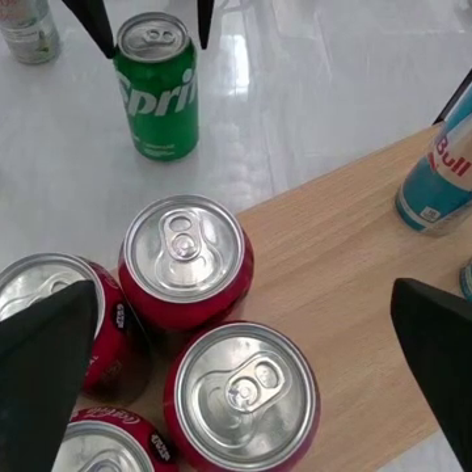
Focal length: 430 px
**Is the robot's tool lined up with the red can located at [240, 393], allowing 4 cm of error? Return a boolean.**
False

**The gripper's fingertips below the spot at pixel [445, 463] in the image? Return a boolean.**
False.

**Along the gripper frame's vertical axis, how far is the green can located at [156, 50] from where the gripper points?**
7.2 cm up.

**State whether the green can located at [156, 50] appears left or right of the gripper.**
Left.

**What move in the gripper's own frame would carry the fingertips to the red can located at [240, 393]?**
0.3 cm right, 6.3 cm down, 4.0 cm forward.

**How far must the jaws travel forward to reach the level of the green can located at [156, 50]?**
24.0 cm.

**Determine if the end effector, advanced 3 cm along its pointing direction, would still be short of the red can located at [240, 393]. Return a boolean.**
True

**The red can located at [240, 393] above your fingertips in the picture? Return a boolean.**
False.

